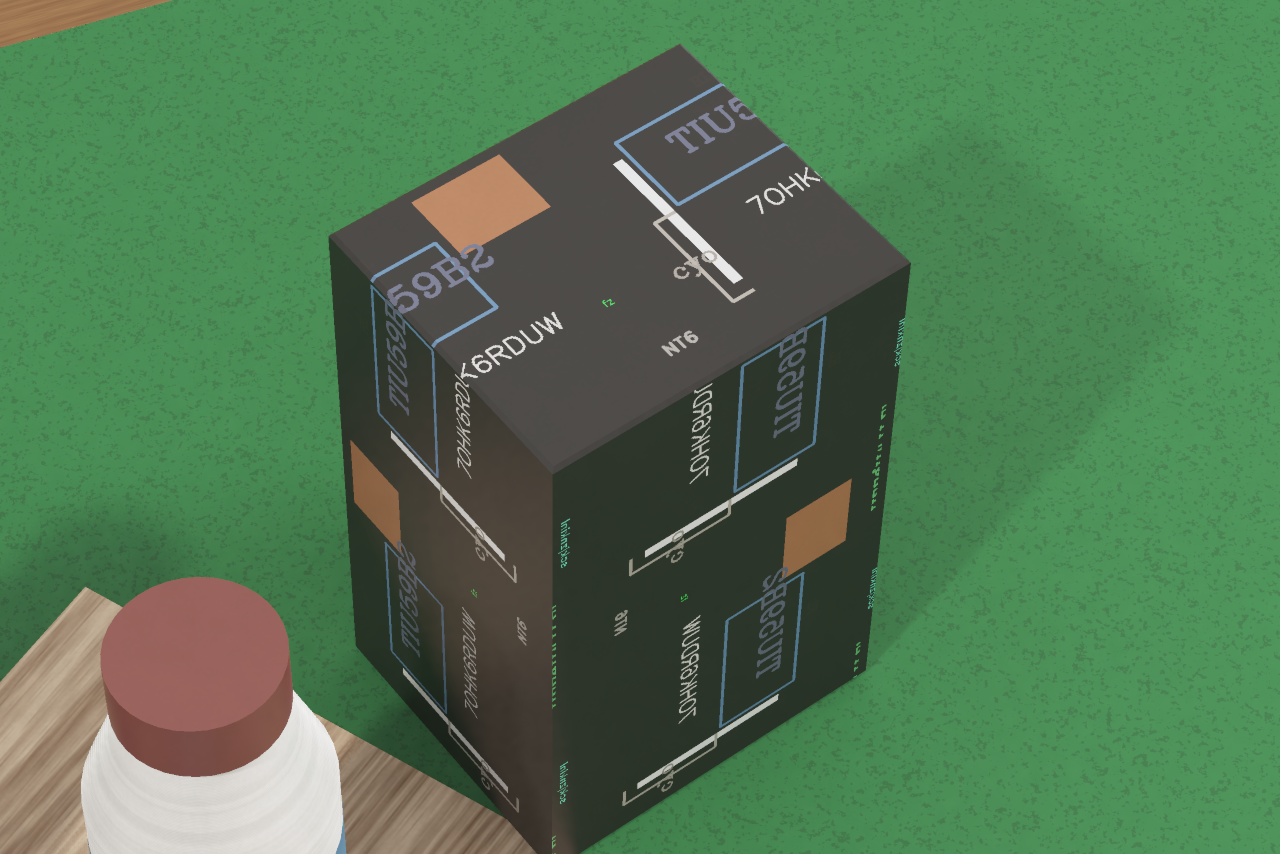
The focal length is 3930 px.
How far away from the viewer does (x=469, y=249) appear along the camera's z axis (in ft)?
2.219

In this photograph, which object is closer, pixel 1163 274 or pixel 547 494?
pixel 547 494

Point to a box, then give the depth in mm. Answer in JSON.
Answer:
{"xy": [615, 445], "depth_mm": 654}

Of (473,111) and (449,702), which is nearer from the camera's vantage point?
(449,702)

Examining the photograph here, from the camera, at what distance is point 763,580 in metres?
0.721

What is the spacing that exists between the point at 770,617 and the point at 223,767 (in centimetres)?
14.1

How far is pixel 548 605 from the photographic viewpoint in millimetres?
678

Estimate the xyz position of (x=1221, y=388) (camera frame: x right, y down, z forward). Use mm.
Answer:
(121, -8, 822)

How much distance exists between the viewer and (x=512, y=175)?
68.7 centimetres

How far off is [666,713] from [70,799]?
117 mm

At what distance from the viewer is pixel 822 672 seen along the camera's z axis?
30.01 inches

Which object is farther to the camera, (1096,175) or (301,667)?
(1096,175)

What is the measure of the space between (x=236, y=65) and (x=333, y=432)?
0.107 m

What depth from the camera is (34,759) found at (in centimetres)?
75.9

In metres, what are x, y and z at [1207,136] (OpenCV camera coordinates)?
(0.125, -0.064, 0.866)

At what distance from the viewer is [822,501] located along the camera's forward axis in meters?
0.715

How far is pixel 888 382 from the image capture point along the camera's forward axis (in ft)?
2.300

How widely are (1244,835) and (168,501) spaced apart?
0.739 ft
